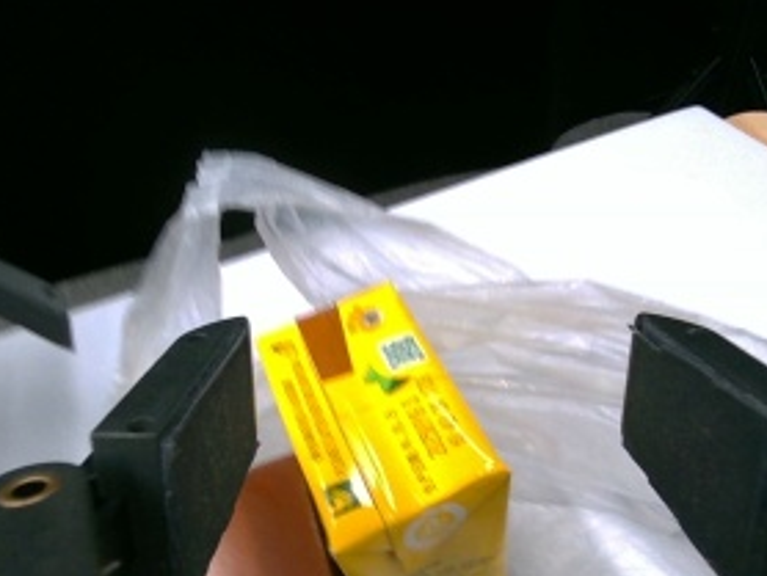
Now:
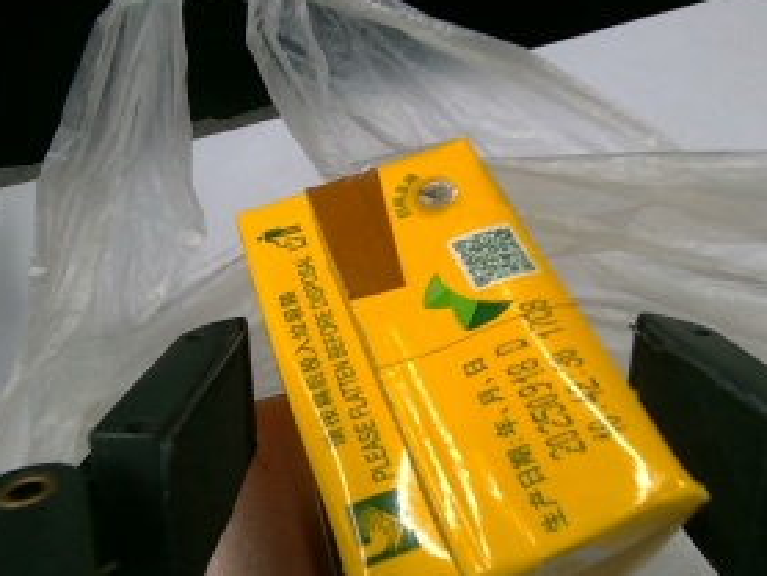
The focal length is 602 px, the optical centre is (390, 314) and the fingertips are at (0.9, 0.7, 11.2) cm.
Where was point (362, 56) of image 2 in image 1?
[327, 231]
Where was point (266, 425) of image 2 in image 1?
[279, 478]
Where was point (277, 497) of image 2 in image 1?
[292, 536]
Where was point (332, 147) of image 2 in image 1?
[315, 284]
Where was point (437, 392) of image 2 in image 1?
[369, 429]
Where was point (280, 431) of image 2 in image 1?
[285, 480]
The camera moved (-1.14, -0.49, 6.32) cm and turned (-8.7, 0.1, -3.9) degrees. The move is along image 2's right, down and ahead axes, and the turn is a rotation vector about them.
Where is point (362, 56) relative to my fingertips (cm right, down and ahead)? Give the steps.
In image 1: (327, 231)
Lens distortion: small
Without the rotation = (327, 231) rotated by (8.7, -0.1, 3.9) degrees = (333, 131)
Shift in y = 131 - 56 = 75 px
Pixels from centre = 131 - 314 = -183 px
Depth = (focal length · move down - pixels from centre · move ahead) / shift = (602 · (-0.49) - (-183) · 6.32) / 75 = (-294.98 - (-1156.56)) / 75 = 861.58 / 75 = 11.5 cm
Right of the camera = (x - centre x) · depth / focal length = (362 - 390) · 11.5 / 602 = -0.5 cm
Down from the camera = (y - centre y) · depth / focal length = (56 - 314) · 11.5 / 602 = -4.9 cm
Offset = (right, down, depth) - fingertips = (-0.5, -4.9, 11.5) - (0.9, 0.7, 11.2) = (-1.4, -5.6, 0.3) cm
Between the fingers? no
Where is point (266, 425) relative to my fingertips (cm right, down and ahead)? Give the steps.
In image 1: (279, 478)
Lens distortion: small
Without the rotation = (279, 478) rotated by (8.7, -0.1, 3.9) degrees = (273, 375)
Shift in y = 375 - 425 = -50 px
Pixels from centre = 375 - 314 = 61 px
Depth = (focal length · move down - pixels from centre · move ahead) / shift = (602 · (-0.49) - 61 · 6.32) / (-50) = (-294.98 - 385.52) / (-50) = -680.5 / (-50) = 13.6 cm
Right of the camera = (x - centre x) · depth / focal length = (266 - 390) · 13.6 / 602 = -2.8 cm
Down from the camera = (y - centre y) · depth / focal length = (425 - 314) · 13.6 / 602 = 2.5 cm
Offset = (right, down, depth) - fingertips = (-2.8, 2.5, 13.6) - (0.9, 0.7, 11.2) = (-3.7, 1.8, 2.4) cm
Between the fingers? no
